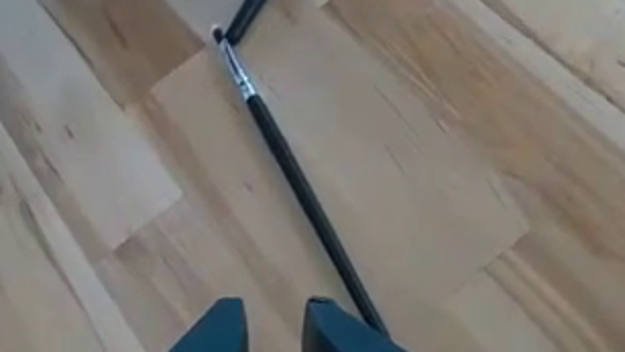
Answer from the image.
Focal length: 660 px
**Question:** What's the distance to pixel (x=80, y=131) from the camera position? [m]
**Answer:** 0.263 m

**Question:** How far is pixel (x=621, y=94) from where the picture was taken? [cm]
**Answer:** 23.8 cm

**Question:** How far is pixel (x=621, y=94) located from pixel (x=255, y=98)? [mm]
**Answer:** 125 mm

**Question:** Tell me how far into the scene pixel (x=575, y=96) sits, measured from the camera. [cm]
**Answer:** 24.0 cm

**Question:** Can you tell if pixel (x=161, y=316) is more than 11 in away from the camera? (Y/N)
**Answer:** N

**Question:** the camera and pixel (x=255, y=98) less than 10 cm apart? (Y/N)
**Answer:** N

